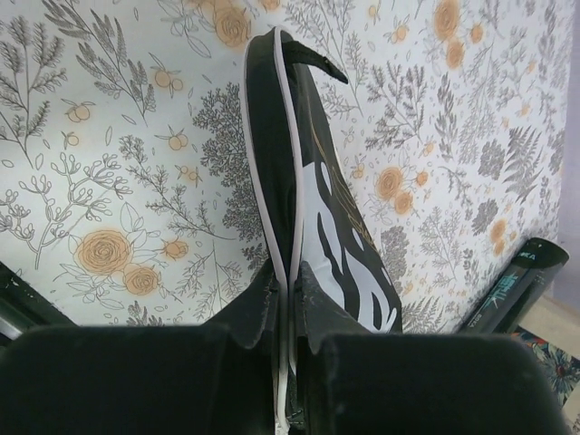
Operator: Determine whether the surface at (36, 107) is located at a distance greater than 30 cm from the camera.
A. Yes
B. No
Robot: B
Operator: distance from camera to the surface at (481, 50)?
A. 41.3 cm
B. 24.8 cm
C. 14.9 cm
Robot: A
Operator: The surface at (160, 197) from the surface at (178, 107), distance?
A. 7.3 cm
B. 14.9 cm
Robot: A
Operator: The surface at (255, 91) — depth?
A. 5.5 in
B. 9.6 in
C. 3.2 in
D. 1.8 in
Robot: A
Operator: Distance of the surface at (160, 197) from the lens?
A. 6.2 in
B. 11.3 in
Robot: B
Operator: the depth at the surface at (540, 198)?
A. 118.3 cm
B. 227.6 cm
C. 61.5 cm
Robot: C
